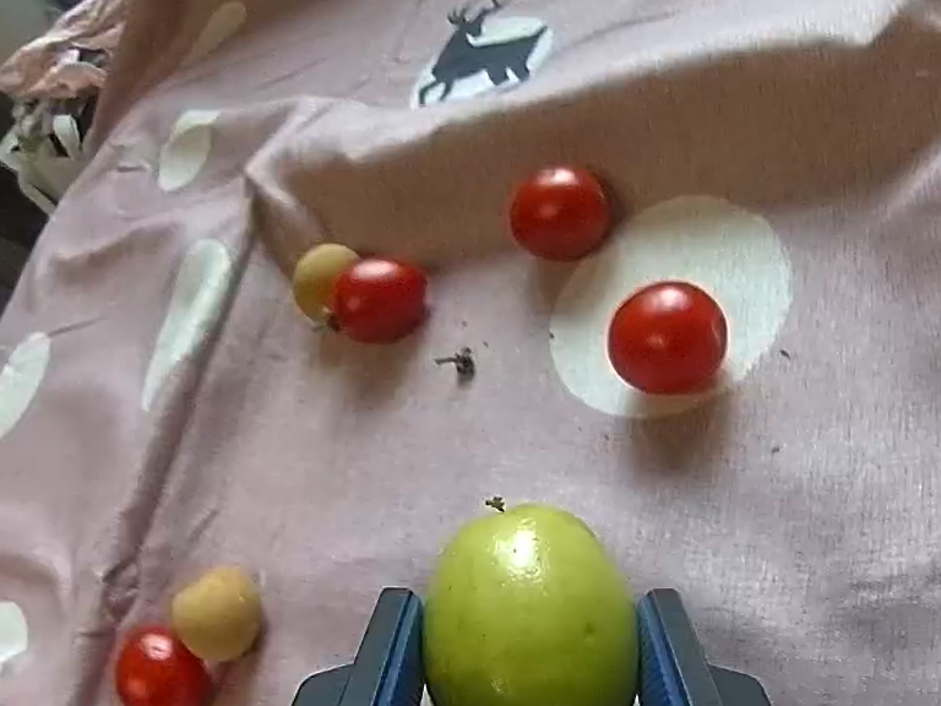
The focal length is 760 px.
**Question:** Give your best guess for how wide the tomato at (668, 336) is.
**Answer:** 0.028 metres

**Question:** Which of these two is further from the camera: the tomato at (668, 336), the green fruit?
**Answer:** The tomato

